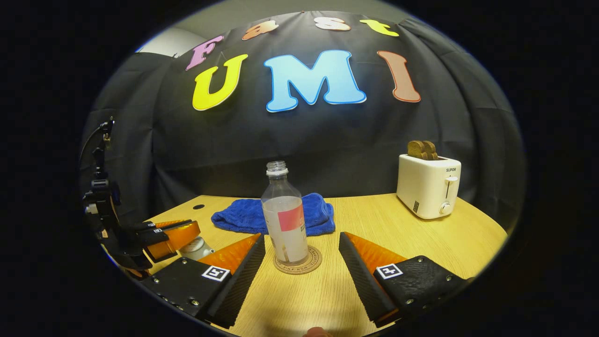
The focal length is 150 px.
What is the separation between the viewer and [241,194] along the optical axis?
0.622m

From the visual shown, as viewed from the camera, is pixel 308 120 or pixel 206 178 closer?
pixel 308 120

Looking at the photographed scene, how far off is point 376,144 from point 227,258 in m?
0.527

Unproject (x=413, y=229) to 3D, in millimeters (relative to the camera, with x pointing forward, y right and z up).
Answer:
(245, 258, -146)

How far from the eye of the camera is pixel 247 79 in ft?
1.602

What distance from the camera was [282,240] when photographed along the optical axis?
194 millimetres

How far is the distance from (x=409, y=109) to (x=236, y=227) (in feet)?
2.339

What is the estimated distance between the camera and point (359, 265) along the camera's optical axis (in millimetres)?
82

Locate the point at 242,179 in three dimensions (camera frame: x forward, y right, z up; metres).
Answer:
(0.601, -0.244, -0.034)

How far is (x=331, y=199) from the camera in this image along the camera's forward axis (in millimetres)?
524

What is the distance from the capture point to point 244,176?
595 millimetres

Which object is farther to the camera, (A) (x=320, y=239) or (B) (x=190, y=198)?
(B) (x=190, y=198)

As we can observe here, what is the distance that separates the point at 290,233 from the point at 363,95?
522 millimetres

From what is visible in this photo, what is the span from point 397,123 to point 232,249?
582 millimetres

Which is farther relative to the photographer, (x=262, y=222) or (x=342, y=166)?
(x=342, y=166)

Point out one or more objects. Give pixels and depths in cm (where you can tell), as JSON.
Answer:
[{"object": "white toaster", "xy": [428, 192], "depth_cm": 24.0}, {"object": "clear water bottle", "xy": [285, 219]}, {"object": "white teapot", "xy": [195, 248], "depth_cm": 16.6}, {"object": "round coaster", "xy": [298, 269], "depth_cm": 20.2}, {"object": "wooden table", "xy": [383, 219], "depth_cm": 32.4}, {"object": "folded blue towel", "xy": [234, 217], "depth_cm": 37.4}]

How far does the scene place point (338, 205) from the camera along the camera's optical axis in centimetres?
46.8

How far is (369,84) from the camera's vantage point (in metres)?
0.411
